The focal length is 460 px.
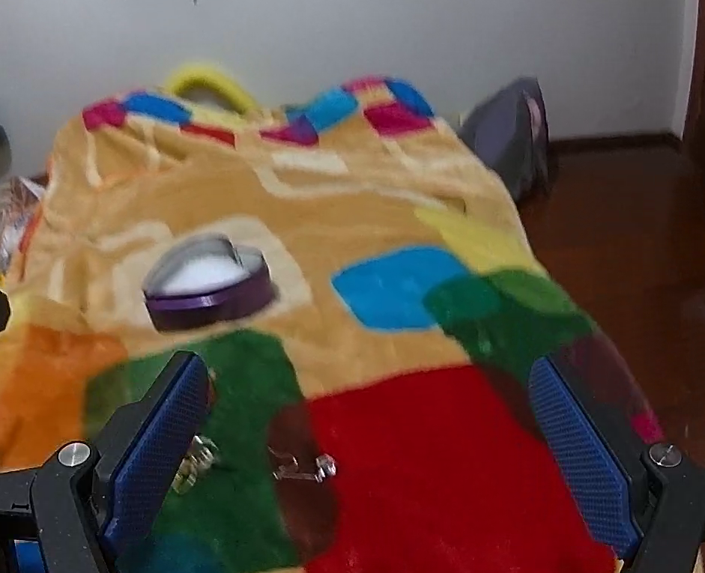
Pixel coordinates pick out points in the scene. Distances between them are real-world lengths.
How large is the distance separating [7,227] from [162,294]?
72.3 centimetres

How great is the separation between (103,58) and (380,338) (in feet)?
5.310

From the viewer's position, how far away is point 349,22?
1.385 meters

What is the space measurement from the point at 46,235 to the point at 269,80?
3.588ft

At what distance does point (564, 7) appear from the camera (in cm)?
137.3

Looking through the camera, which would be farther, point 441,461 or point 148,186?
point 148,186

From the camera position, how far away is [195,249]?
0.400 meters

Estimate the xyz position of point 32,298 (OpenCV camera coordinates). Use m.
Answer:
(-0.280, 0.018, 0.337)

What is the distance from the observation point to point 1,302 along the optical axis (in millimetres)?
149

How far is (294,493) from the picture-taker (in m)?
0.223

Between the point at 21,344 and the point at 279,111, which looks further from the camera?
the point at 279,111

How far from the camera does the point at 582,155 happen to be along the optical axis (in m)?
1.753

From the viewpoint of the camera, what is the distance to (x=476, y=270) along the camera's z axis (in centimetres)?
36.5

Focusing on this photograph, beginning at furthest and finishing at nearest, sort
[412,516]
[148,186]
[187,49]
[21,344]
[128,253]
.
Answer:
[187,49]
[148,186]
[128,253]
[21,344]
[412,516]

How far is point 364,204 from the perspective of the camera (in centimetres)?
46.5

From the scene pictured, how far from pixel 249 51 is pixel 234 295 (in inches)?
53.96

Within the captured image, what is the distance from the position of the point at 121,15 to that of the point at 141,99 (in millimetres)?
823

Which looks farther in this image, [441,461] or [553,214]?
[553,214]

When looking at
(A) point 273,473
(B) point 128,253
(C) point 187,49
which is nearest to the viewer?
(A) point 273,473

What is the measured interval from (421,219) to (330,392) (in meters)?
0.214

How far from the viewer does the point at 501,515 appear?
201mm

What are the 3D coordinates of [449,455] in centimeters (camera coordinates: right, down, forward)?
(5.0, 9.0, 22.9)

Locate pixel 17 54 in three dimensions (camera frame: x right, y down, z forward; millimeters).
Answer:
(-1295, -838, 1254)
